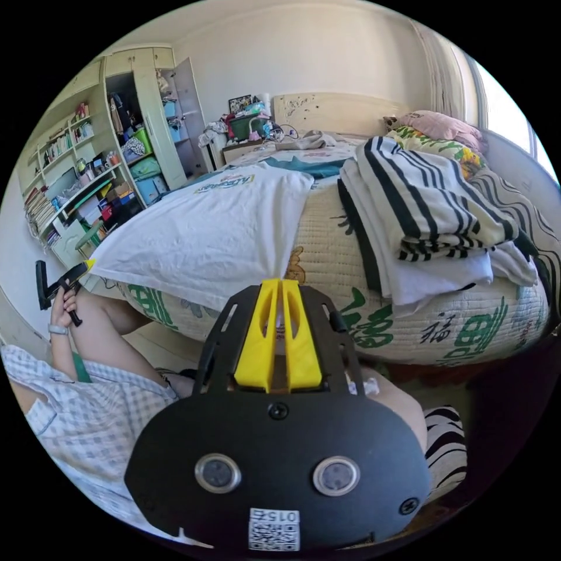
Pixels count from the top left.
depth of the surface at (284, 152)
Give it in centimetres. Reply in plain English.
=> From the lens, the surface at (284, 152) is about 66.0 cm away.
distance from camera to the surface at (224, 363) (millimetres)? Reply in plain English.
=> The distance between the lens and the surface at (224, 363) is 63 mm.
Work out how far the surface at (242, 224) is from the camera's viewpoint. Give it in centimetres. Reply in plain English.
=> Seen from the camera, the surface at (242, 224) lies at a depth of 23.1 cm.
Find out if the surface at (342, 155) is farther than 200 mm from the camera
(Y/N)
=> Y
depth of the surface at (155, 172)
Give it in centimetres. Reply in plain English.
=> The surface at (155, 172) is at a depth of 135.6 cm.
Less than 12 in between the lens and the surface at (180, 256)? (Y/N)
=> Y
